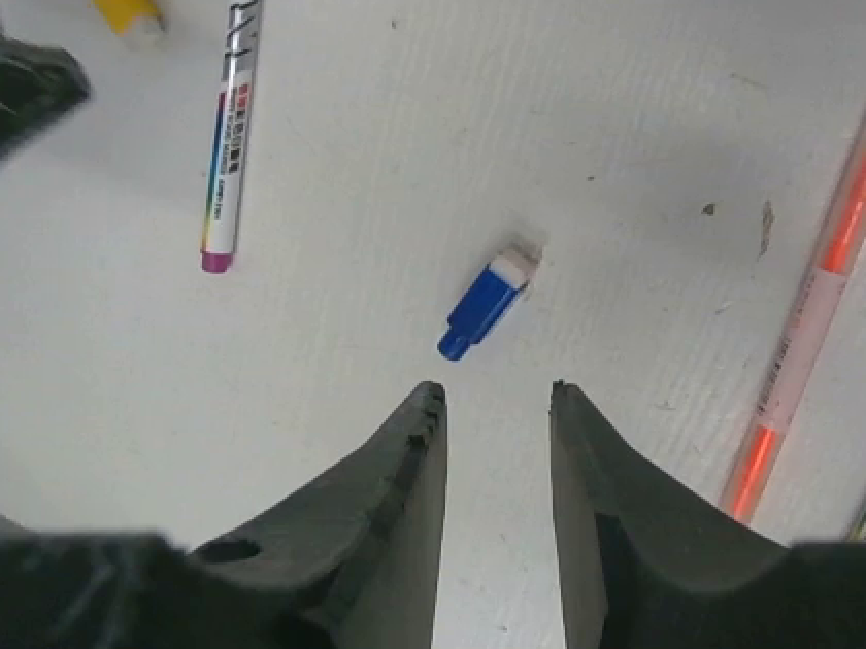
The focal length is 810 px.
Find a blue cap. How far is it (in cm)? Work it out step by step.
Location: (483, 308)
Edges: (442, 355), (531, 244)
Span in pixels = sqrt((531 - 442)^2 + (355 - 244)^2) = 142 px
Physical span ≈ 4.5 cm
Depth = focal length * physical span / span in pixels = 810 * 4.5 / 142 = 25.7 cm
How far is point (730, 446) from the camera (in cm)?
24.1
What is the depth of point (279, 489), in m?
0.299
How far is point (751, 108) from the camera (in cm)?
21.8
